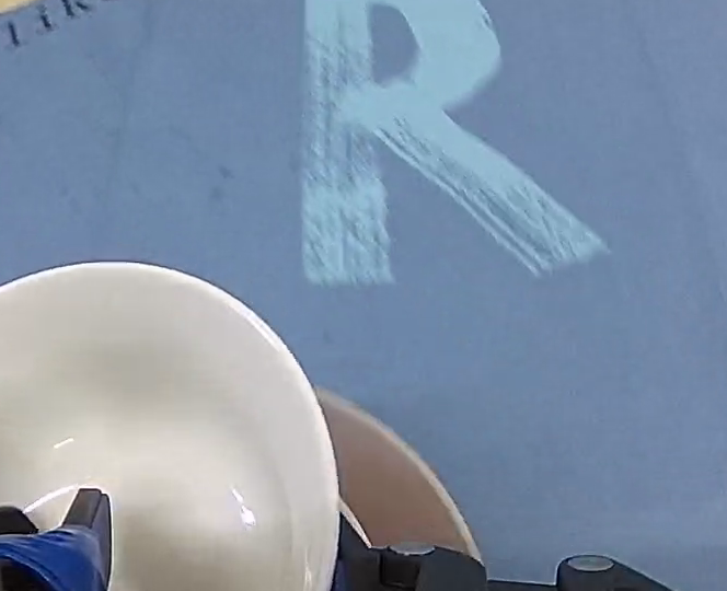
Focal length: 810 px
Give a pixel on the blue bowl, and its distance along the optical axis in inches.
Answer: I'd need a view that shows the blue bowl, and this one doesn't.
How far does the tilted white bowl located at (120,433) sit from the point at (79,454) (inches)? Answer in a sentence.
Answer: The straight-line distance between the point at (79,454) and the tilted white bowl located at (120,433) is 0.4 in.
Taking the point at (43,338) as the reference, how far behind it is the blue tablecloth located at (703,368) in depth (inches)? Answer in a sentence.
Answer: The blue tablecloth located at (703,368) is more remote from the camera than the point at (43,338) by 4.9 in.
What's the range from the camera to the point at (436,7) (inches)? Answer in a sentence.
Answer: From the look of it, the point at (436,7) is 15.5 in from the camera.
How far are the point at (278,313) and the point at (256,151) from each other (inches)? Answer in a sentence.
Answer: The estimated distance from the point at (256,151) to the point at (278,313) is 3.4 in.
